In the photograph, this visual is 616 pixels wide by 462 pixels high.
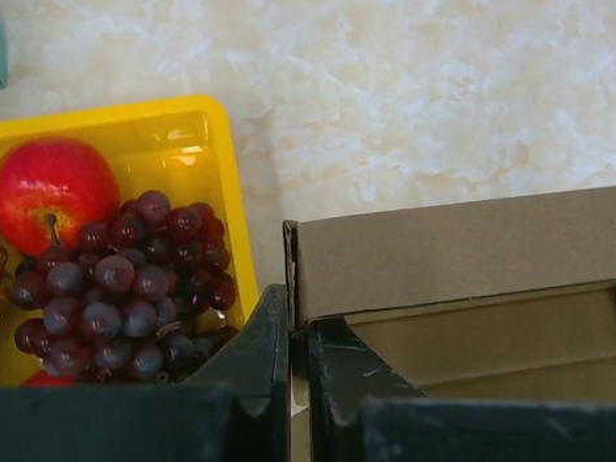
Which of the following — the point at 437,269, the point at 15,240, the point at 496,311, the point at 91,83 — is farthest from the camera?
the point at 91,83

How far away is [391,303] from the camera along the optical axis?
103 mm

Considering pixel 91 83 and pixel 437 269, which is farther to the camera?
pixel 91 83

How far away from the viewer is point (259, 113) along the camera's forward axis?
40.5 cm

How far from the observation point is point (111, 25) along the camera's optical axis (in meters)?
0.40

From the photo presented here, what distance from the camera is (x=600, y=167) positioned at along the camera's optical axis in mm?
434

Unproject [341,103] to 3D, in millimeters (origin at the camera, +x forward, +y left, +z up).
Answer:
(414, -27, 103)

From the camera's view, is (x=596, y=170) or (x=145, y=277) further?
(x=596, y=170)

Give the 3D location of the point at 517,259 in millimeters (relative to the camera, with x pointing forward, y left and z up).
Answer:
(109, -44, -6)

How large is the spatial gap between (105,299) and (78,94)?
201mm

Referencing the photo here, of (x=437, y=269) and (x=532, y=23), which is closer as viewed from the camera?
(x=437, y=269)

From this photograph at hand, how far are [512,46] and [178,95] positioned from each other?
28.5cm

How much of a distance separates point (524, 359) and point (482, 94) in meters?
0.31

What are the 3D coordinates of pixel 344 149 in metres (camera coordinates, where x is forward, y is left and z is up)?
(0.409, -0.029, 0.065)

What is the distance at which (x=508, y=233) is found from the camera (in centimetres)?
11.2

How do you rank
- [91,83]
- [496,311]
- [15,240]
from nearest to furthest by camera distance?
[496,311] < [15,240] < [91,83]

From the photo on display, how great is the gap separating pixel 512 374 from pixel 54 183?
0.26 meters

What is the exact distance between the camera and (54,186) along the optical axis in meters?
0.29

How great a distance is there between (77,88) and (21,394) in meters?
0.41

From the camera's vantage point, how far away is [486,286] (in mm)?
105

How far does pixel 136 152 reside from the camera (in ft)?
1.24

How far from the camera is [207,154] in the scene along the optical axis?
0.39 metres
